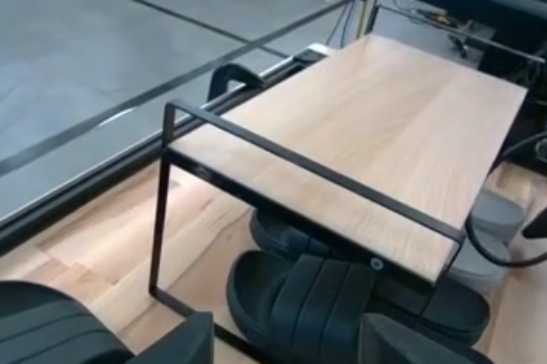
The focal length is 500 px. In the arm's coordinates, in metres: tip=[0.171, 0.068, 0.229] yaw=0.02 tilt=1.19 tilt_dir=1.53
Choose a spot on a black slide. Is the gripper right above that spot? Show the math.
Black slide: at (302, 301)
Where the gripper would land: below the image
Error right in the image: about 0.066 m
Error up in the image: about 0.201 m
Image right, in the arm's axes = (cos(yaw), sin(yaw)) = (cos(0.02), sin(0.02)) = (1.000, 0.020)
Image up, in the arm's axes = (-sin(yaw), cos(yaw)) = (-0.020, 1.000)
Move = error right * image right + error up * image up = 0.066 * (1.000, 0.020) + 0.201 * (-0.020, 1.000) = (0.062, 0.202) m
Target = tip + move = (0.171, 0.068) + (0.062, 0.202) = (0.233, 0.270) m
Distance to move = sqrt(0.062^2 + 0.202^2) = 0.211 m
Lined up (within 0.02 m)? 0.211 >= 0.02, so no
